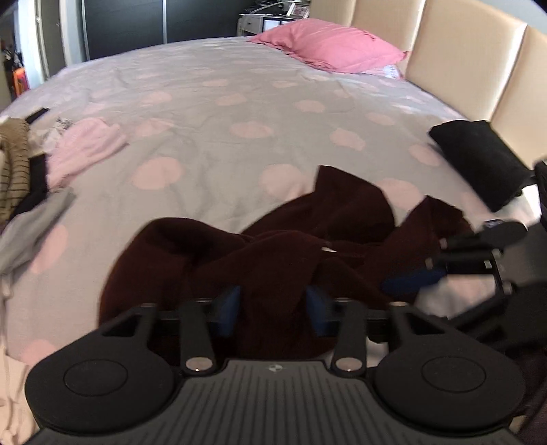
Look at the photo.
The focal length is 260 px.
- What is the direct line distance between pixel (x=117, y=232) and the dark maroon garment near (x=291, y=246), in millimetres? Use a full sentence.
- Pixel (x=117, y=232) and the dark maroon garment near (x=291, y=246) are 201 mm apart.
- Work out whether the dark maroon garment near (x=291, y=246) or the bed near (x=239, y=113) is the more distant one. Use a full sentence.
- Comparing the dark maroon garment near (x=291, y=246) with the bed near (x=239, y=113), the object at greater depth is the bed.
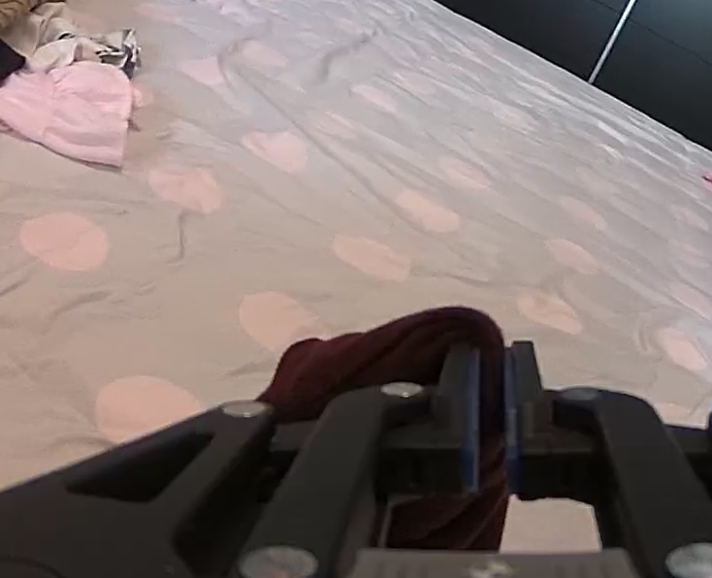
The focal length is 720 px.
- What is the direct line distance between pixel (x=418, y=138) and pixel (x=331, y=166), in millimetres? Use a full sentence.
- Pixel (x=418, y=138) and pixel (x=331, y=166) are 199 mm apart.
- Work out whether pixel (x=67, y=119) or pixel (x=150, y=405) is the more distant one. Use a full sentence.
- Comparing pixel (x=67, y=119) with pixel (x=150, y=405), the object at greater depth is pixel (x=67, y=119).
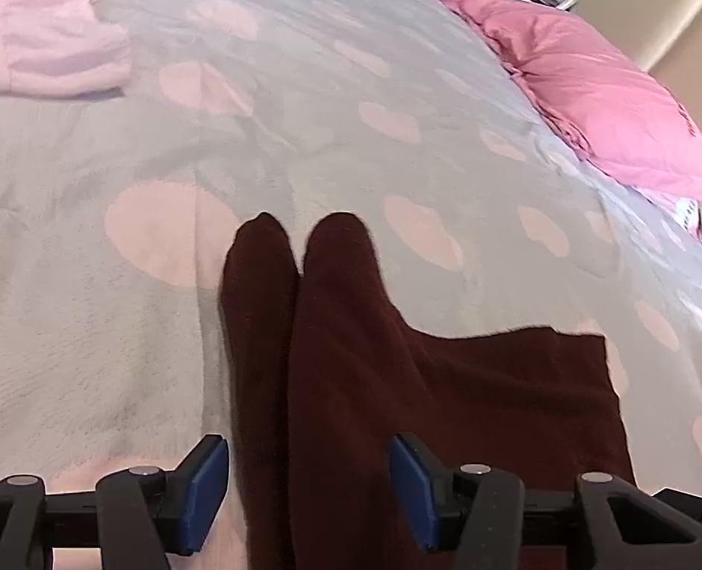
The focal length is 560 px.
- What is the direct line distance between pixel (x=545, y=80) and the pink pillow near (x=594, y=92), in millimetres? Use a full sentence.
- Pixel (x=545, y=80) and the pink pillow near (x=594, y=92) are 103 mm apart.
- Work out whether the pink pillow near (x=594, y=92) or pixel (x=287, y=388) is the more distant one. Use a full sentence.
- Comparing the pink pillow near (x=594, y=92) with pixel (x=287, y=388), the object at greater depth is the pink pillow near (x=594, y=92).
